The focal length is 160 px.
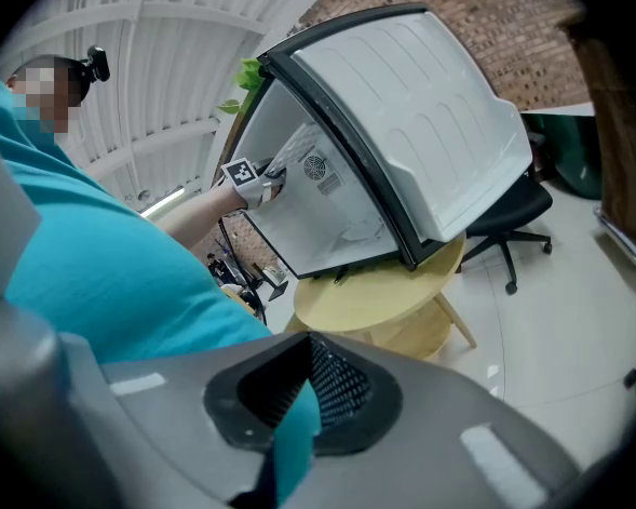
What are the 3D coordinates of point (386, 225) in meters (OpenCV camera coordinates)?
(0.116, -0.049, 0.266)

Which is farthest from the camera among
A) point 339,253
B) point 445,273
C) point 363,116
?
point 339,253

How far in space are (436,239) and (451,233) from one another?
0.95 inches

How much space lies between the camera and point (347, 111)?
0.601 ft

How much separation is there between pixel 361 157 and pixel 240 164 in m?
0.219

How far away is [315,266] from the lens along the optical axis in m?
0.534

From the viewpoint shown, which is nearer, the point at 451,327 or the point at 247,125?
the point at 247,125

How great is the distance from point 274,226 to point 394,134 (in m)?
0.463

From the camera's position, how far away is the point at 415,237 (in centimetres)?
25.4

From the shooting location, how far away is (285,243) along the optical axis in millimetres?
577

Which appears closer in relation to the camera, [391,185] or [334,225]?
[391,185]

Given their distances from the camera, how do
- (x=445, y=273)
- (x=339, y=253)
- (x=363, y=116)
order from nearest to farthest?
(x=363, y=116) < (x=445, y=273) < (x=339, y=253)

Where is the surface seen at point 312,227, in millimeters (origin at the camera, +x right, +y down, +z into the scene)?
(-21, -106, 633)

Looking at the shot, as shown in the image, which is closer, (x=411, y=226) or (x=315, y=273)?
(x=411, y=226)

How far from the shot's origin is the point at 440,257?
27.7 cm

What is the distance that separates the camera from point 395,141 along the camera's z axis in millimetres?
193

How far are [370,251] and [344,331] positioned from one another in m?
0.190

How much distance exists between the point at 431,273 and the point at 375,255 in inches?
4.95

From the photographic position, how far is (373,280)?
0.365 m

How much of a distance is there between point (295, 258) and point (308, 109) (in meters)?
0.462

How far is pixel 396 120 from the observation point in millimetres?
181

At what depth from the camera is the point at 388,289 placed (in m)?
0.315

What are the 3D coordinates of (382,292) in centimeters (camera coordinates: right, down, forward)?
(13.2, 7.7, 31.8)
